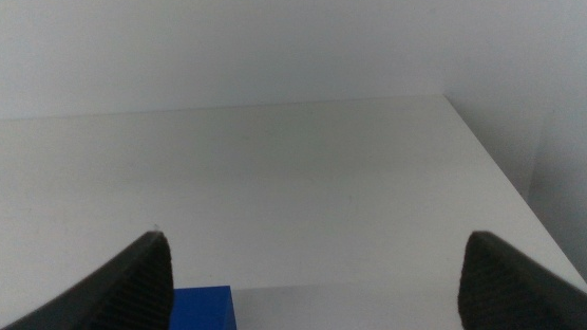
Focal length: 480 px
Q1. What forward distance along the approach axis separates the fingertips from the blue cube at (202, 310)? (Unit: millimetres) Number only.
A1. 123

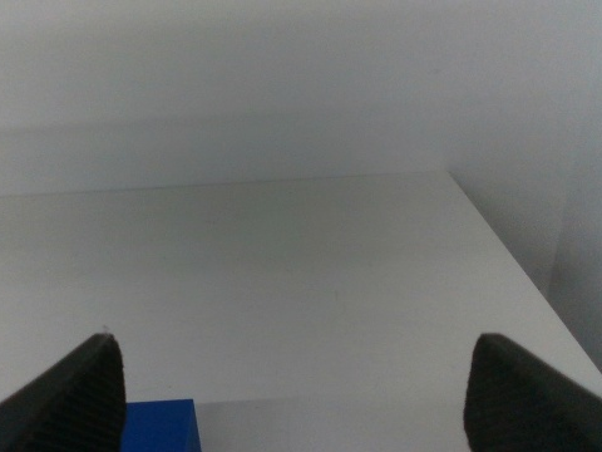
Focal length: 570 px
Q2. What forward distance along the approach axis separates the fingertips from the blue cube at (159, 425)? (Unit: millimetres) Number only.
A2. 124

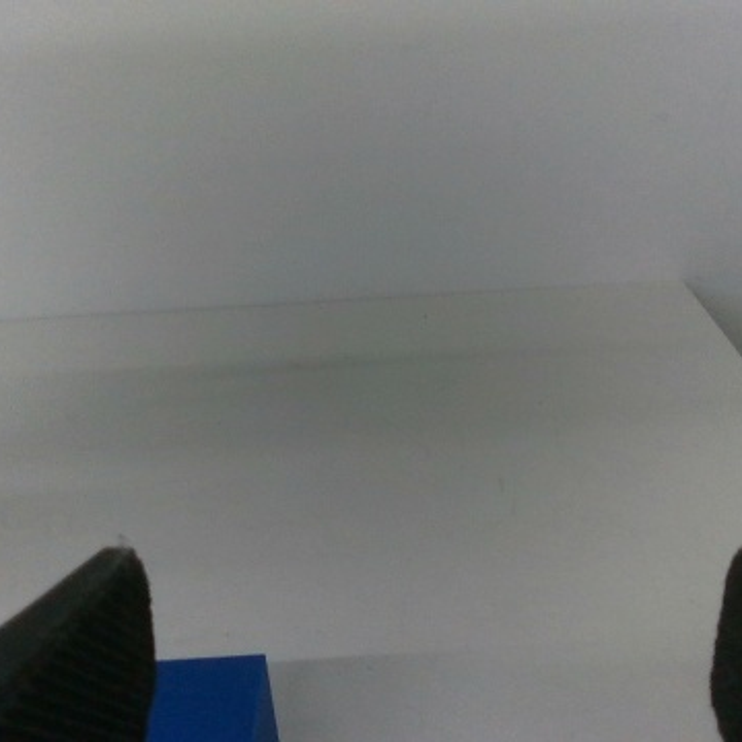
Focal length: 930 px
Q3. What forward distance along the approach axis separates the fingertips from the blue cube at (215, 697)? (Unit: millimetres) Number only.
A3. 125

